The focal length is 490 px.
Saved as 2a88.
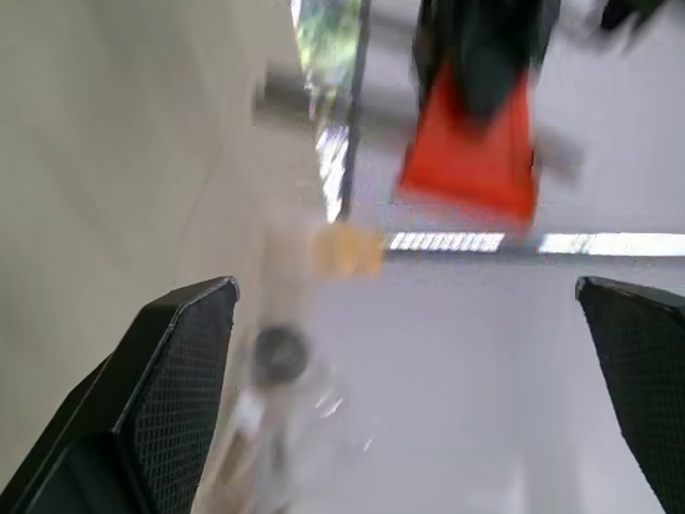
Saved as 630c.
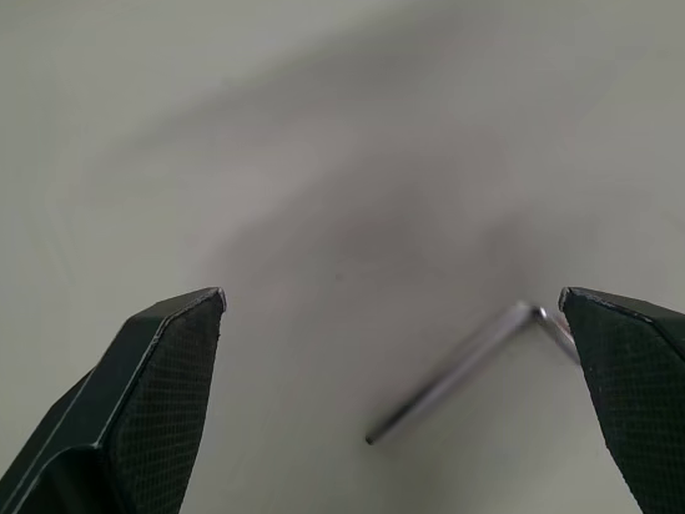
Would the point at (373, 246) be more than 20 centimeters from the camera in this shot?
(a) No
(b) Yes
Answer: (a)
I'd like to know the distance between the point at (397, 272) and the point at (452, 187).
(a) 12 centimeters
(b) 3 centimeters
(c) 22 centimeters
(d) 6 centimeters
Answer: (b)
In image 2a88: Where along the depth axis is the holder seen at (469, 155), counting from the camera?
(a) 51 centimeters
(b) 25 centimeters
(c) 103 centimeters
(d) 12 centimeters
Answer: (d)
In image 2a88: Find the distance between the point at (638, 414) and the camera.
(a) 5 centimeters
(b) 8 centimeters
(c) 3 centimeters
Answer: (b)
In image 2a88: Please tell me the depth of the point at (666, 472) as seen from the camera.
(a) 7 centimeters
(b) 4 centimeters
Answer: (a)
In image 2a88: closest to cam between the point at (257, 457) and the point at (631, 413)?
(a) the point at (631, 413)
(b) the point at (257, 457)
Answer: (a)
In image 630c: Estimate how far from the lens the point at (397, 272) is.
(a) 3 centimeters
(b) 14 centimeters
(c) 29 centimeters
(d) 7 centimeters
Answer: (b)
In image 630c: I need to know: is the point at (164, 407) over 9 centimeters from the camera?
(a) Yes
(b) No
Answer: (b)
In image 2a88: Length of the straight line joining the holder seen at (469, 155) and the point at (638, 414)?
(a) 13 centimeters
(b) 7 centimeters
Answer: (b)
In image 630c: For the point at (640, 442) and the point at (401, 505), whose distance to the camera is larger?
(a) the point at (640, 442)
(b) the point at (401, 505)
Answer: (b)
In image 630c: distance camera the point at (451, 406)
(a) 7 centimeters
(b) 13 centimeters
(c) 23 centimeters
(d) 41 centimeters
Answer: (b)
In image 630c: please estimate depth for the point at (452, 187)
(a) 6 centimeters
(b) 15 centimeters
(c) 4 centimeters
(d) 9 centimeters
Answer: (b)
